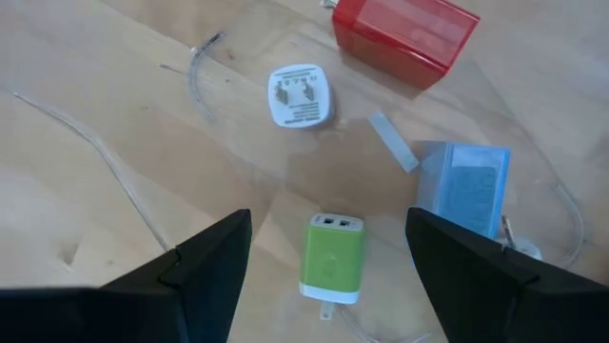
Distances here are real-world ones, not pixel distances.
The vector from point [139, 123] to point [210, 30] has a length of 0.079 m.
Along the camera's viewing axis, point [186, 158] is 0.207 m out.
The estimated depth of point [210, 30] from the camera is 0.195 m.
The depth of point [139, 123] is 0.211 m.
Point [593, 172] lies at a distance from point [216, 99] of about 0.218 m.
The estimated depth of point [352, 276] from the camera is 0.156 m.
